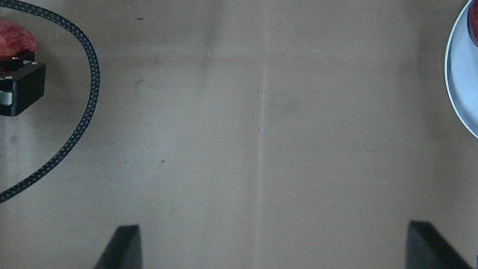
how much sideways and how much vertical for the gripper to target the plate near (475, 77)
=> 210 millimeters to the right / 32 millimeters up
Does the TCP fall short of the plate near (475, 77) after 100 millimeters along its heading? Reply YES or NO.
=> YES
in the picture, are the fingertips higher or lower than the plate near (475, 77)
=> lower
